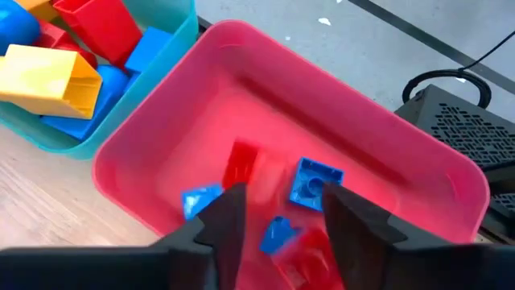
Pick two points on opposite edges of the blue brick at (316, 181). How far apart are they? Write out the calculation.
Real size ≈ 3.1 cm
Endpoints: (308, 207), (323, 164)
Size in pixels = √((323 − 308)² + (207 − 164)²) = 46 px
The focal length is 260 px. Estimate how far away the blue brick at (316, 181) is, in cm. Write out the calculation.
Distance = focal length × real size ÷ size in pixels = 260 × 3.1 ÷ 46 = 17.5 cm
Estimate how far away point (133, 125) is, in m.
0.139
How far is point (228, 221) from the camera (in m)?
0.072
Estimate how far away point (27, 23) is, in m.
0.163
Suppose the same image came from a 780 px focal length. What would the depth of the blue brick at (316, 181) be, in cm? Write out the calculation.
Distance = focal length × real size ÷ size in pixels = 780 × 3.1 ÷ 46 = 52.6 cm
